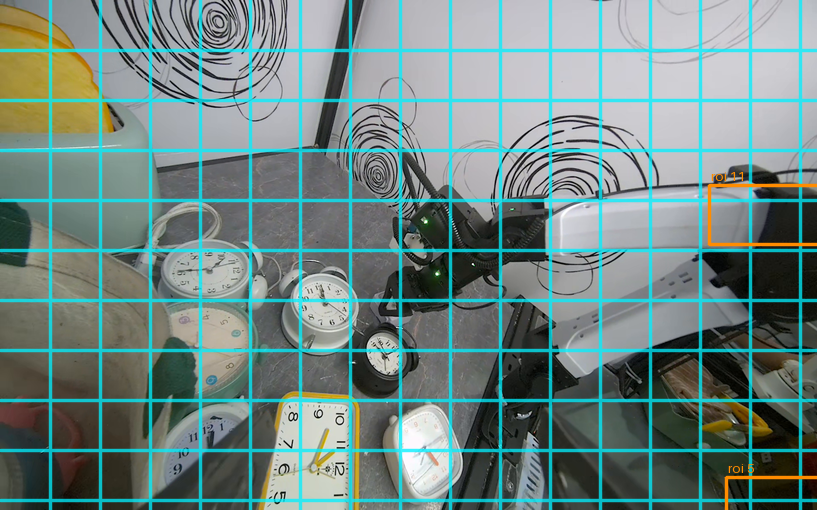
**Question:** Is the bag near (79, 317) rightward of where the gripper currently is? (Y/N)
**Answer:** N.

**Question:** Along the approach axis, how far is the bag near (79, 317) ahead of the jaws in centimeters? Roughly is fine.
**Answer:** 11

